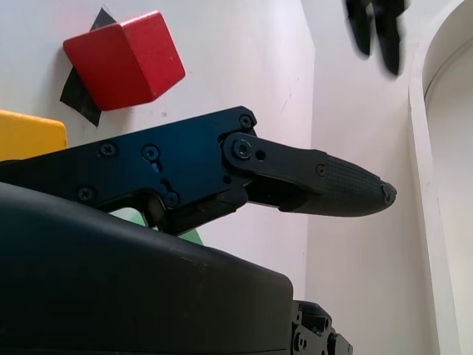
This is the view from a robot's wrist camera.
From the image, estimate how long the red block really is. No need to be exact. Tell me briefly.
I'd say 7 centimeters.
